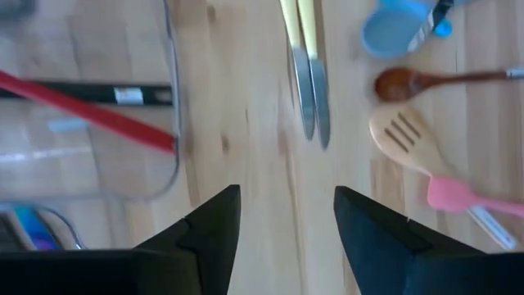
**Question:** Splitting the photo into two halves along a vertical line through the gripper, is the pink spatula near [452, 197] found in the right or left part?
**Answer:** Right.

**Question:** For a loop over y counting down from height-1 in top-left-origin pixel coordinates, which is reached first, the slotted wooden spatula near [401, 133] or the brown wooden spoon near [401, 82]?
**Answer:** The slotted wooden spatula.

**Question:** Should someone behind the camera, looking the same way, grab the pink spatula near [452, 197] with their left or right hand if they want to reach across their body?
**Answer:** Left.

